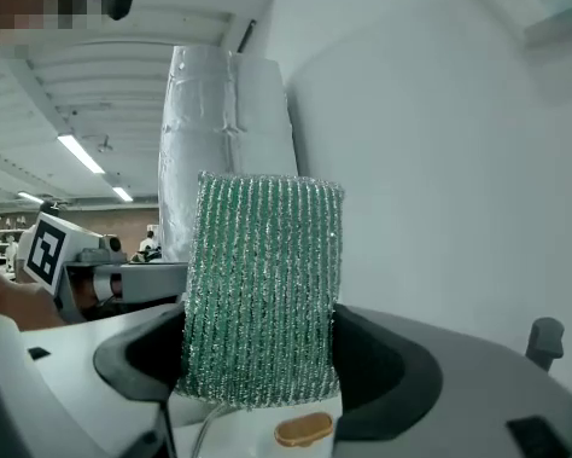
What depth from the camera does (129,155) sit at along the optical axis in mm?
2151

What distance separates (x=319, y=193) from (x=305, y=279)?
5.3 centimetres

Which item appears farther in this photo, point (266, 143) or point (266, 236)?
point (266, 143)

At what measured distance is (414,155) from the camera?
11.83 inches

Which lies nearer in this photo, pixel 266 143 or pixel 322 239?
pixel 322 239

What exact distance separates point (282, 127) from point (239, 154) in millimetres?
169

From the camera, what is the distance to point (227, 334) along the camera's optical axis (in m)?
0.093

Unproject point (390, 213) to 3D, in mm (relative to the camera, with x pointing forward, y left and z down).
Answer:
(355, -214, -29)

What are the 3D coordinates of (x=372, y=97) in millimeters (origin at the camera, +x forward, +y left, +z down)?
(344, -206, -292)

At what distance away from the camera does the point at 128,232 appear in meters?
3.942

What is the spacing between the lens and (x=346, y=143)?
42.3cm

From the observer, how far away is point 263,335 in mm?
97

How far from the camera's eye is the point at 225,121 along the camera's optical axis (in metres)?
0.398

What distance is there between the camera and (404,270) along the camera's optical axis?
13.18 inches

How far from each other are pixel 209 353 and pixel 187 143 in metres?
0.418

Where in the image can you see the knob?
[304, 430]

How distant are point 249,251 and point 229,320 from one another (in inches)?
1.62

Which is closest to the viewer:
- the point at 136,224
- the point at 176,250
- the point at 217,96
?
the point at 176,250
